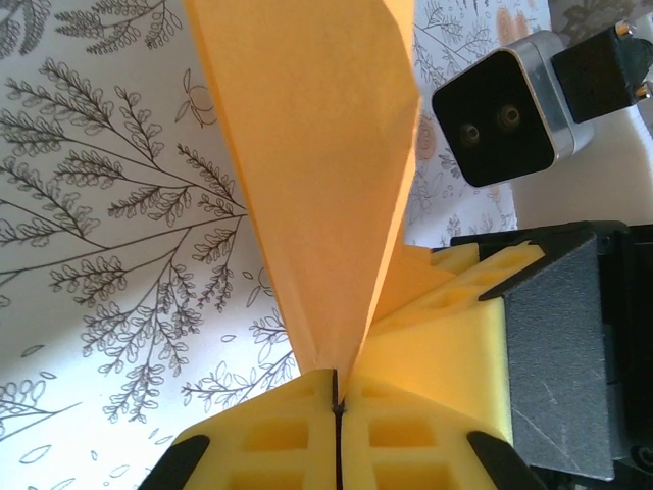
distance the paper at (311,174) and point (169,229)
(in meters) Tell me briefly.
That's roughly 0.070 m.

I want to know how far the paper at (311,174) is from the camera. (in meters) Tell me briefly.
About 0.081 m from the camera.

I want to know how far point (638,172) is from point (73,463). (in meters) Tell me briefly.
That's roughly 0.190 m.

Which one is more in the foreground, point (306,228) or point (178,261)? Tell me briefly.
I'd say point (306,228).

